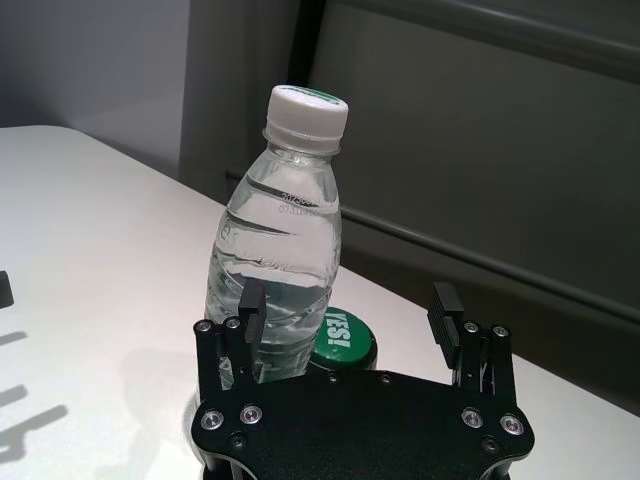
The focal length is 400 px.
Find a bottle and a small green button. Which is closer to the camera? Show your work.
Bottle: pixel (278, 230), depth: about 16.8 cm
Small green button: pixel (343, 342), depth: about 32.1 cm
Compare the depths: 16.8 < 32.1
Closer to the camera: bottle
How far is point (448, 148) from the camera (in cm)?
83.5
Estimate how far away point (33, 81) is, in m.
0.652
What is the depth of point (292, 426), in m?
0.100
